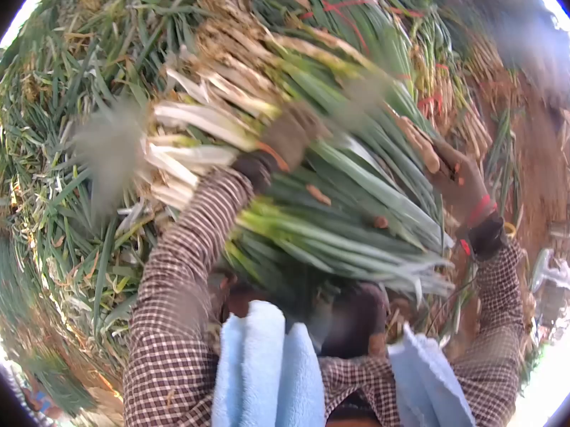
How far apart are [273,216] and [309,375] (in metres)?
0.289

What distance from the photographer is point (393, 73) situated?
0.405 m

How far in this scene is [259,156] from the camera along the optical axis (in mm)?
338

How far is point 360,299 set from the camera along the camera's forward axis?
1.103ft

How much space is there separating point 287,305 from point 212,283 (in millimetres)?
305

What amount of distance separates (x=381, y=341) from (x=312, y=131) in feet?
1.238

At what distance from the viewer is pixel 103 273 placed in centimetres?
48.6

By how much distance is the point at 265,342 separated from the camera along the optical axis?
19.0 centimetres

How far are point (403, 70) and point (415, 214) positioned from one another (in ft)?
1.200

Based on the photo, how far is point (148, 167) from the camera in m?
0.422

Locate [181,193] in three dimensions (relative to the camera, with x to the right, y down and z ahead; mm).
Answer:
(-217, -39, 422)

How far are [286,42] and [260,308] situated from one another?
0.540 m

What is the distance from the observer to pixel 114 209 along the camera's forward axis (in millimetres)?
549

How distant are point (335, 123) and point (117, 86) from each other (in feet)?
2.323

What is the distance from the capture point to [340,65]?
1.383ft

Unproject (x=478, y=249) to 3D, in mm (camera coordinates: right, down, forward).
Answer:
(321, 65, 254)

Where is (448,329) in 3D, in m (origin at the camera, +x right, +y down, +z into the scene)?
(0.765, 0.562, 0.711)

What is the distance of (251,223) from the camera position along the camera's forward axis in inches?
15.99
